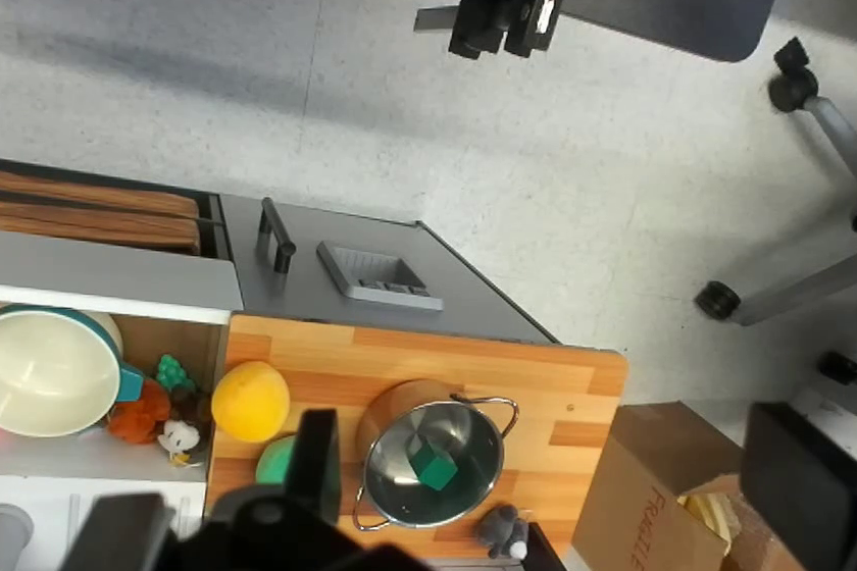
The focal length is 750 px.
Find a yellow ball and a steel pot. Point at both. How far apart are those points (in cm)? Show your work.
Yellow ball: pixel (249, 399), depth ≈ 59.4 cm
Steel pot: pixel (421, 414), depth ≈ 71.0 cm
Offset across the image ≈ 13.8 cm
Depth offset = 71.0 − 59.4 = 11.6 cm
Total distance = √(offset across the image² + depth offset²) = √(13.8² + 11.6²) = 18.0 cm
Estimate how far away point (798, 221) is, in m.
1.44
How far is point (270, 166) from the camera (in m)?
1.13
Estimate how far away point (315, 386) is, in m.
0.66
